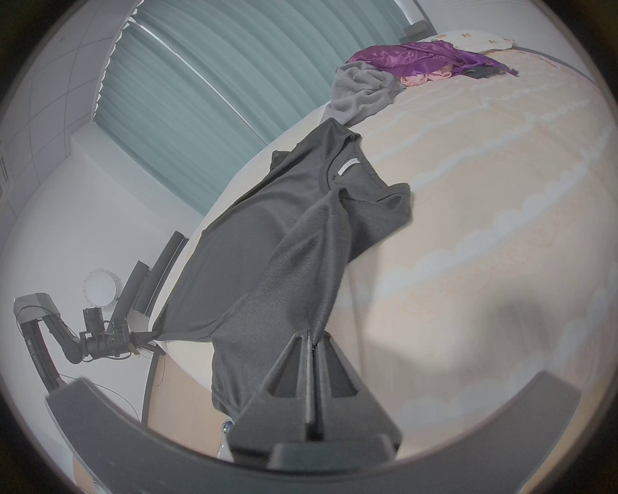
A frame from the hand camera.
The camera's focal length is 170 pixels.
**farther from camera: point (216, 152) than point (380, 311)? (yes/no)**
Yes.

**Estimate the true distance between point (380, 311) and point (157, 284). Tell me briefly.**
The segment joining point (380, 311) and point (157, 284) has a length of 2.330 m.

**If you measured straight from point (237, 117) to point (433, 122) with a ruler, what would you get? Tell me briefly.**
The estimated distance from point (433, 122) to point (237, 117) is 1.806 m.

**Point (446, 277) and point (157, 284): which of them is farther from the lens? Tell me briefly.**
Between point (446, 277) and point (157, 284), the object deeper in the scene is point (157, 284).

